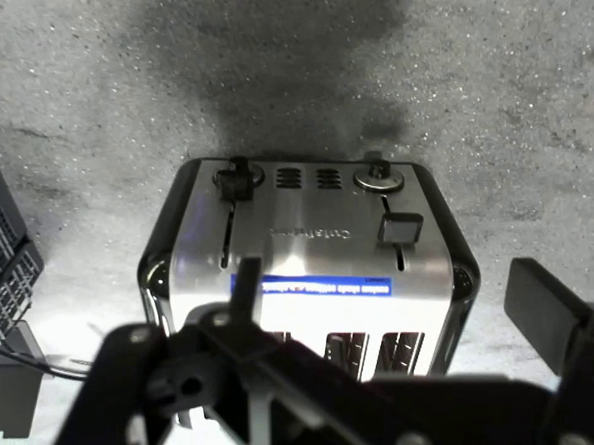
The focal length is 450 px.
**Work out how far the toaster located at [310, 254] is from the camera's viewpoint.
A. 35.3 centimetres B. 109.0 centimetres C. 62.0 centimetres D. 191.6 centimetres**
A

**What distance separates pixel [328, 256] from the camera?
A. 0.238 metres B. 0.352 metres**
B

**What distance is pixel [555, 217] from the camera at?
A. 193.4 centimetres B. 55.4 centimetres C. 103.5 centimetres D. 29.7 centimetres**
B

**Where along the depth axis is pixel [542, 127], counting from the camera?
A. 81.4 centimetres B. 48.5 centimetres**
B

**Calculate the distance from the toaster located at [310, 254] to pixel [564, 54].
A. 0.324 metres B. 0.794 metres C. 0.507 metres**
A

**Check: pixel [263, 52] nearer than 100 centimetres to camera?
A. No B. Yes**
B

